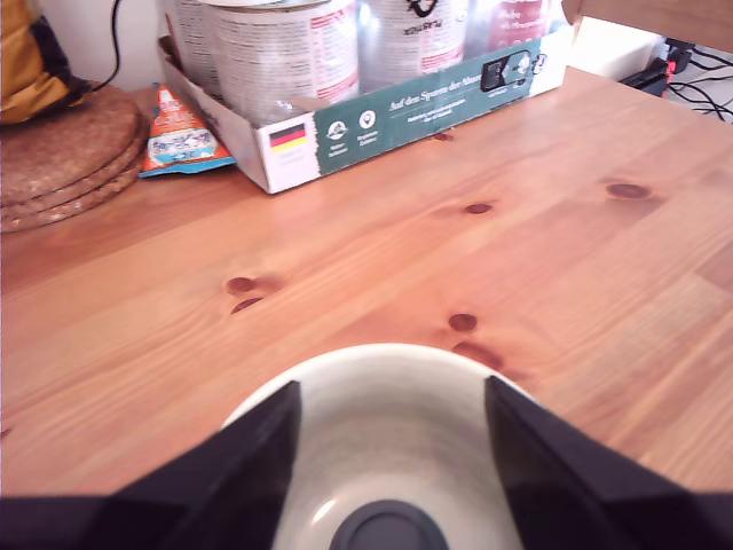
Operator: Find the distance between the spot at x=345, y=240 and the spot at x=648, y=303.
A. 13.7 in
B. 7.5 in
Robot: B.
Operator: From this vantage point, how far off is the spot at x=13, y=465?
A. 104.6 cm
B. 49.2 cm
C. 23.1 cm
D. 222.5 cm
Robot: C.
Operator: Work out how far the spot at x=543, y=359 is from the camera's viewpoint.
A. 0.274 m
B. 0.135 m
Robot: A.
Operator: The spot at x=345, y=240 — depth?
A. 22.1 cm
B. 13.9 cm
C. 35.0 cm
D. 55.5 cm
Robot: C.
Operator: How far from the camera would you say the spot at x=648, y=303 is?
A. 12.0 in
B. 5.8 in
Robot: A.
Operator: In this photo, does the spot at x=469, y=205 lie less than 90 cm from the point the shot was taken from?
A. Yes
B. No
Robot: A.
